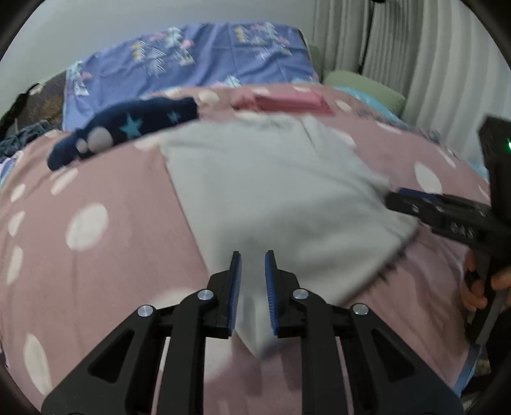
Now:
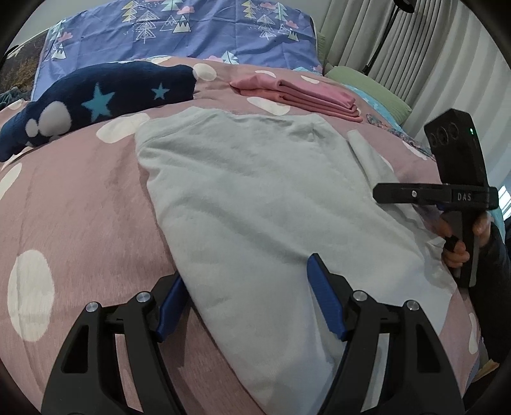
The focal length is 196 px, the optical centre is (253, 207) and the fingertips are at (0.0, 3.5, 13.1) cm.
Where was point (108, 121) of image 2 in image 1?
[140, 137]
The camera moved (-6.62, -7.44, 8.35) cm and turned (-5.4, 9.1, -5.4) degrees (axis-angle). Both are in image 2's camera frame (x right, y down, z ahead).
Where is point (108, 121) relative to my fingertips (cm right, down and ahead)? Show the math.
In image 1: (140, 137)
Lens distortion: significant, but it mostly cancels in the depth
Without the rotation = (140, 137) rotated by (5.4, -9.1, 5.4) degrees = (97, 92)
Shift in y = 92 − 121 = -29 px
Pixels from centre = 92 − 207 = -115 px
Depth = (focal length × move down − pixels from centre × move ahead) / shift = (196 × (-7.44) − (-115) × 8.35) / (-29) = (-1458.24 − (-960.25)) / (-29) = -497.99 / (-29) = 17.2 cm
Right of the camera ≈ -17.6 cm
Down from the camera ≈ -10.4 cm
Offset = (right, down, depth) − fingertips = (-17.6, -10.4, 17.2) − (0.0, 3.5, 13.1) = (-17.6, -13.9, 4.1) cm
Would the fingertips close on that exact spot? no
